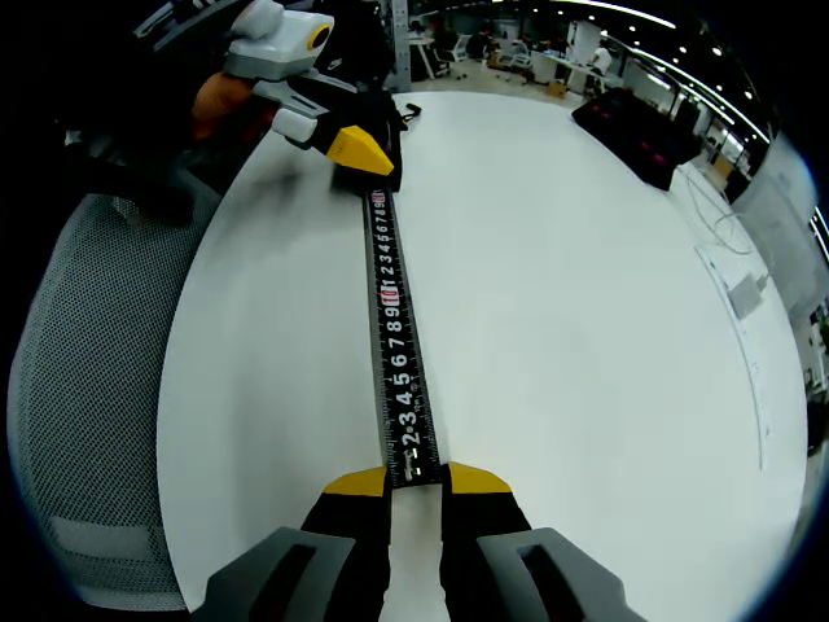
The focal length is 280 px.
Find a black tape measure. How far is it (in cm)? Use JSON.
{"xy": [412, 460], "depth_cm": 10.5}
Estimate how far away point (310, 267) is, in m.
0.182
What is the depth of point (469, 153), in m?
0.237
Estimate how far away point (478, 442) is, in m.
0.130
